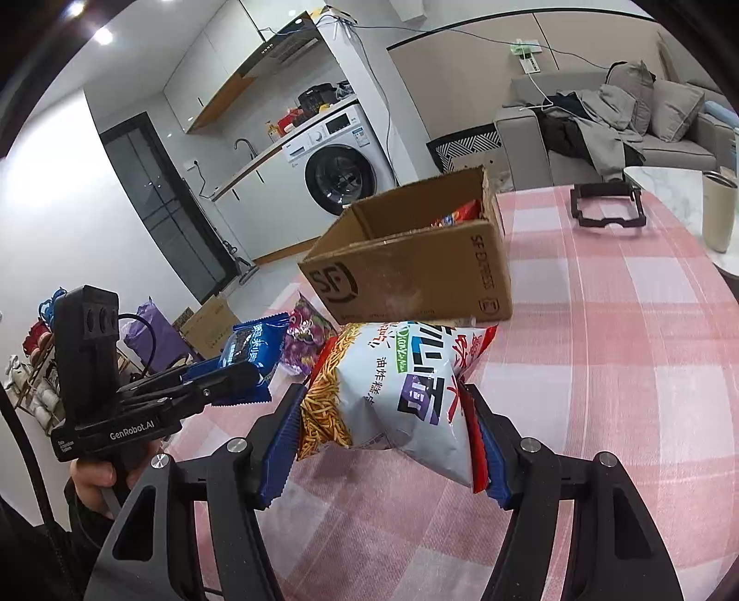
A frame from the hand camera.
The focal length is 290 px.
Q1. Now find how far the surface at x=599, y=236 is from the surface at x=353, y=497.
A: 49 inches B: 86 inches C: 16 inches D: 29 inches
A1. C

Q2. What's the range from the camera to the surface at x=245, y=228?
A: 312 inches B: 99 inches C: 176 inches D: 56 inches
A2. B

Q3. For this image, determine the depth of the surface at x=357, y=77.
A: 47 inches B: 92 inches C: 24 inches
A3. A

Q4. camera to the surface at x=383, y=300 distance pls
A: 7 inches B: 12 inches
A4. B

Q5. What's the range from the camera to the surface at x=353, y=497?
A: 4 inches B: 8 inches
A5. B

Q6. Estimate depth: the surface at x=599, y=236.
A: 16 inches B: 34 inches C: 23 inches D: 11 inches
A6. D

